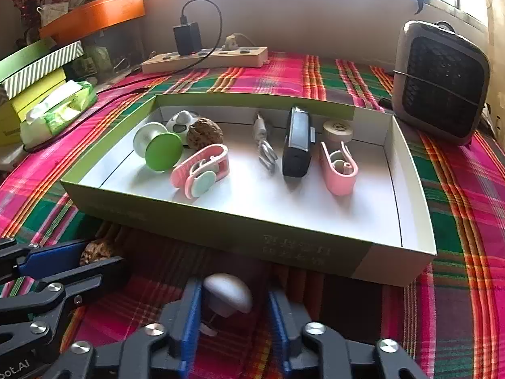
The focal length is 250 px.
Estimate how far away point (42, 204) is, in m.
0.20
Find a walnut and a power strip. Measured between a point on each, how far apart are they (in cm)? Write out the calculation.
Walnut: at (204, 134), depth ≈ 18.9 cm
Power strip: at (245, 57), depth ≈ 36.4 cm
Difference in the image plane ≈ 21.6 cm
Depth difference = 36.4 − 18.9 = 17.5 cm
Distance = √(difference in the image plane² + depth difference²) = √(21.6² + 17.5²) = 27.8 cm
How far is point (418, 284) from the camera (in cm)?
11.4
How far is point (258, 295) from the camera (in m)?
0.13
